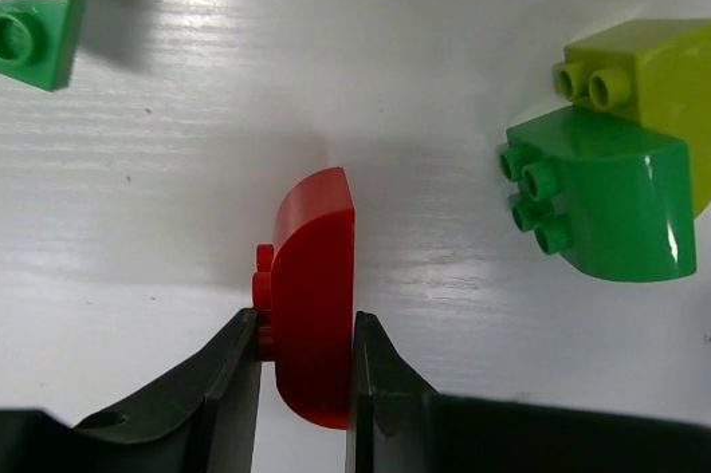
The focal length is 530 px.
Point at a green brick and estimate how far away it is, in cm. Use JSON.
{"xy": [604, 192], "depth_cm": 11.3}
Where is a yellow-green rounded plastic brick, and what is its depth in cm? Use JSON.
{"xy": [655, 74], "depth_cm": 11.2}
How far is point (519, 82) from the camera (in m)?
0.14
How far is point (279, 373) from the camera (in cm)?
13.2
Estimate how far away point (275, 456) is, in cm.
19.3
